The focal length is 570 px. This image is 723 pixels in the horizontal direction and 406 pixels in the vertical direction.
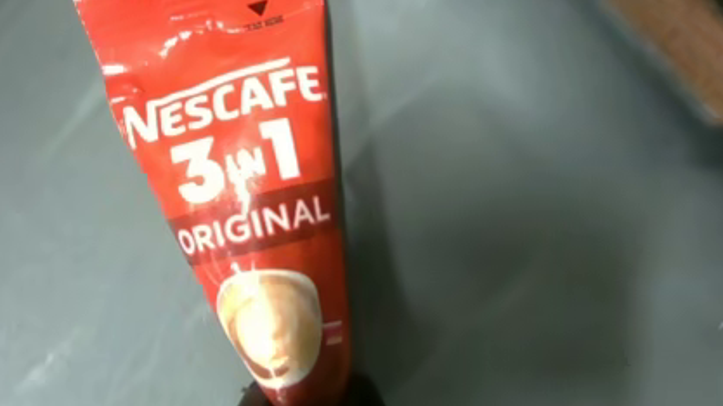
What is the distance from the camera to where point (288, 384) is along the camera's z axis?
0.246ft

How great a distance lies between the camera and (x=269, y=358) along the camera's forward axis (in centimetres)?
7.5

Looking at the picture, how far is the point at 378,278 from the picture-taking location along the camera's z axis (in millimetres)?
95

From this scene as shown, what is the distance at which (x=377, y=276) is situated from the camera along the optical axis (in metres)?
0.095

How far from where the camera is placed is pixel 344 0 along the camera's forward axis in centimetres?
8.9

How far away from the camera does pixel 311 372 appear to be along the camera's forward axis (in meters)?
0.076

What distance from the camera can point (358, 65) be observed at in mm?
91

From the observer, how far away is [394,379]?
0.097m

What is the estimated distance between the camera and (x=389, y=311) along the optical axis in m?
0.096

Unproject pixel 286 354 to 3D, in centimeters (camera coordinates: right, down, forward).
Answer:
(-1.0, 2.1, 7.6)
